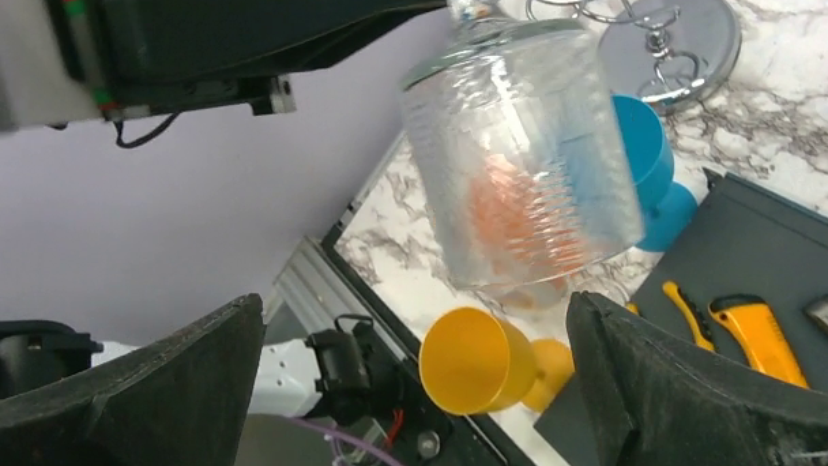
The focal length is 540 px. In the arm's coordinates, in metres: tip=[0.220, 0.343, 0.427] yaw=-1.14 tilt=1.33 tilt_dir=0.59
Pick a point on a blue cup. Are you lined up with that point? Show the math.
Blue cup: at (655, 188)
Where the gripper would land if lowered straight down: (699, 412)
Gap right in the picture ≈ 0.022 m (measured parallel to the ground, though from here the point appears left of the landing spot)
Gap up in the picture ≈ 0.149 m
Picture right, in the arm's axes = (cos(yaw), sin(yaw)) = (cos(-1.14), sin(-1.14)) = (0.418, -0.909)
Picture up, in the arm's axes = (-sin(yaw), cos(yaw)) = (0.909, 0.418)
Move = gap right × picture right + gap up × picture up = 0.022 × (0.418, -0.909) + 0.149 × (0.909, 0.418) = (0.145, 0.042) m
Goal = tip + move = (0.220, 0.343) + (0.145, 0.042) = (0.365, 0.385) m
Distance to move = √(0.145² + 0.042²) = 0.151 m
Lined up (within 0.02 m)? 0.151 ≥ 0.02, so no
